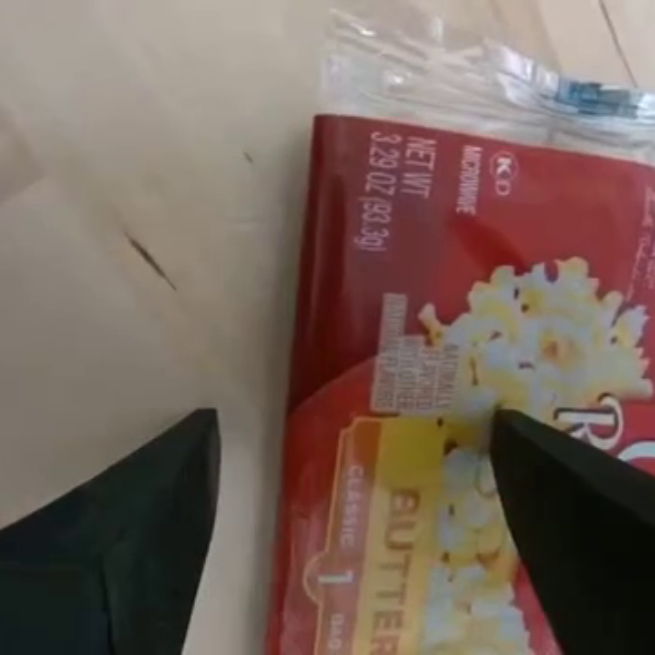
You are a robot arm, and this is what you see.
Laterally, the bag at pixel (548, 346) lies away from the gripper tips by 1.3 in right.
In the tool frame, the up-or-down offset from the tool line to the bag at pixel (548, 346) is 0.6 in up.
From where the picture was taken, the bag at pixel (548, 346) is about 4.2 in away.
